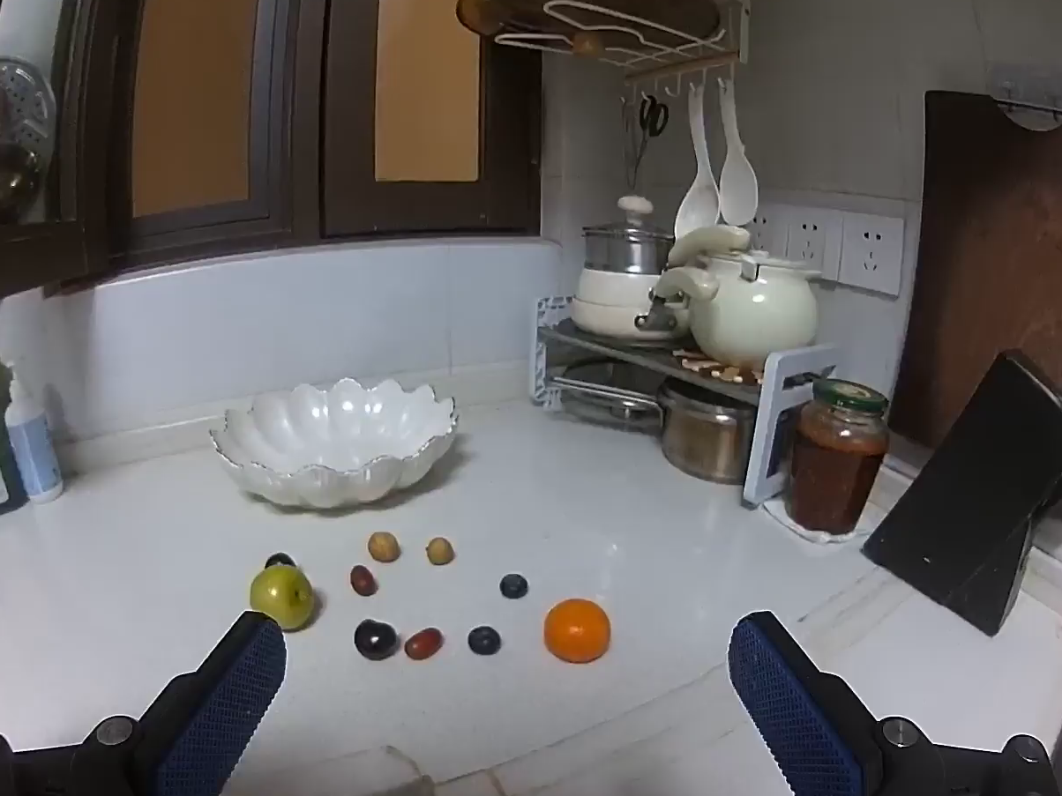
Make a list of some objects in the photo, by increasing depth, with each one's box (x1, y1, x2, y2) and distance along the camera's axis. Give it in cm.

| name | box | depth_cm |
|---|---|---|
| orange tangerine | [544, 599, 611, 663] | 34.0 |
| dark blueberry | [354, 619, 399, 660] | 34.2 |
| dark blueberry | [404, 627, 444, 661] | 34.7 |
| dark blueberry | [467, 626, 502, 656] | 35.5 |
| glass jar | [789, 379, 889, 534] | 44.7 |
| stainless steel pot | [548, 376, 757, 486] | 58.5 |
| stainless steel pot | [583, 224, 674, 276] | 65.7 |
| white scalloped bowl | [211, 378, 458, 509] | 67.3 |

